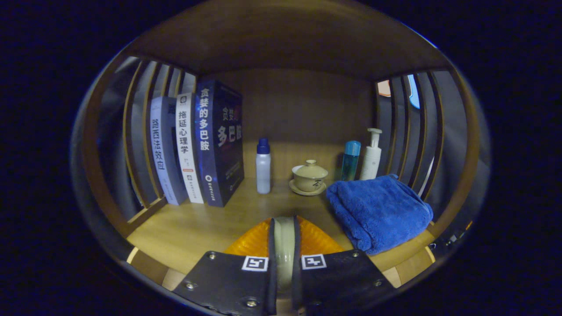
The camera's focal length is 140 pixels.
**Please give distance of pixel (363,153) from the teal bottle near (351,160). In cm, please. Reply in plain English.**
Looks like 12.9 cm.

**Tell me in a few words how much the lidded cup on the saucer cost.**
Can't tell from the photo.

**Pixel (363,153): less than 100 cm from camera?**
Yes.

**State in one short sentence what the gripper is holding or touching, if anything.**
The gripper doesn't appear to be holding anything.

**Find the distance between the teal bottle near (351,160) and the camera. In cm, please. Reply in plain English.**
It's about 33.0 cm away.

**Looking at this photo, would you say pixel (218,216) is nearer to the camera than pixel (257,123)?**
Yes.

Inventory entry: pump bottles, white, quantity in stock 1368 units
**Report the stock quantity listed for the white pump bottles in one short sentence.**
The listed stock quantity is 1368 units.

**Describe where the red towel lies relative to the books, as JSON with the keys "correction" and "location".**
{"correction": "the towel is blue, not red", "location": "to the right of the books"}

